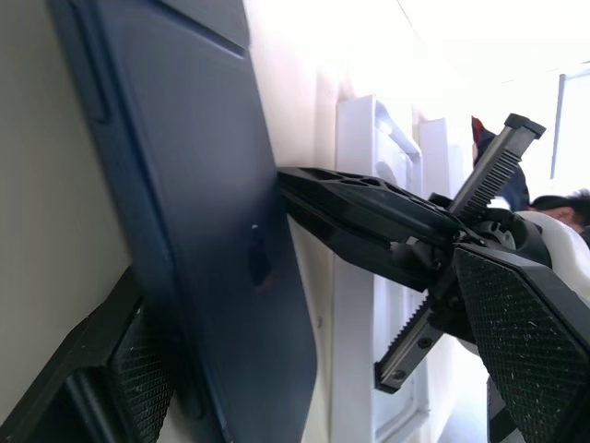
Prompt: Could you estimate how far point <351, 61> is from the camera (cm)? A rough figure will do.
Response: That's 23 centimeters.

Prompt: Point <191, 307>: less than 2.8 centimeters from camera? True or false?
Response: false

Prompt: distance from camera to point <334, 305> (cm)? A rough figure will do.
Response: About 18 centimeters.

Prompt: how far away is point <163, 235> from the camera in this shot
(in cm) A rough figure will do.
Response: 6 centimeters, roughly.

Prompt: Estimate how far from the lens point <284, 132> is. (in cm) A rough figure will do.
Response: Point <284, 132> sits about 16 centimeters away.

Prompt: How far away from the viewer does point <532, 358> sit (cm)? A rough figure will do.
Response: 7 centimeters, roughly.

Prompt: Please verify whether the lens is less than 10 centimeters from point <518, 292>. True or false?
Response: true

